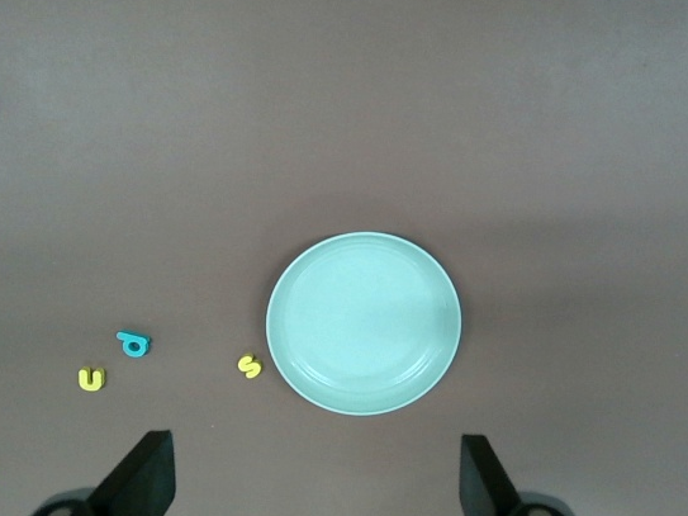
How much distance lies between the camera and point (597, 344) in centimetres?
52.6

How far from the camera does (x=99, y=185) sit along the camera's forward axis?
0.483m

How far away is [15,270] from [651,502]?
75.5 centimetres

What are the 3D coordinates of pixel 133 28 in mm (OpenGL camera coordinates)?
(-193, 210, -454)

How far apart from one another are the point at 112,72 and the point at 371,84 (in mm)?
243

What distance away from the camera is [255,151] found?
0.479 meters

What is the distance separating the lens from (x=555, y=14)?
0.457 m

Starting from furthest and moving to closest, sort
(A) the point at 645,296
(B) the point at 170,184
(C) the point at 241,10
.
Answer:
(A) the point at 645,296
(B) the point at 170,184
(C) the point at 241,10

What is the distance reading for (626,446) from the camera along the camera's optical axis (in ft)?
1.807

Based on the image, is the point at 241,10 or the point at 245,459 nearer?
the point at 241,10

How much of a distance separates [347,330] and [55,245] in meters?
0.307

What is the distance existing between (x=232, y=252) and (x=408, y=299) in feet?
0.611

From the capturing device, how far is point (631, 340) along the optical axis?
1.724ft

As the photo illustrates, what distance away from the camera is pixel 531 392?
53.6 cm

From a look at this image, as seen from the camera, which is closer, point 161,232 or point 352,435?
point 161,232

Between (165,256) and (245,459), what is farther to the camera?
(245,459)

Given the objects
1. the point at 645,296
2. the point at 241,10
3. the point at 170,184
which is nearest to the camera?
the point at 241,10

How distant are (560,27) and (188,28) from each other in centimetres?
34.8

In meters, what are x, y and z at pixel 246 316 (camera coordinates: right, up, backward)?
(-0.102, -0.061, -0.515)

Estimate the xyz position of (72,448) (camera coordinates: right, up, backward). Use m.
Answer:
(-0.301, -0.211, -0.542)

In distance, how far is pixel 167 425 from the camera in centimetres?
53.8

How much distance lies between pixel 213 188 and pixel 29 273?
0.685 feet

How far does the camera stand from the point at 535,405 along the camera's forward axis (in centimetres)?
53.9
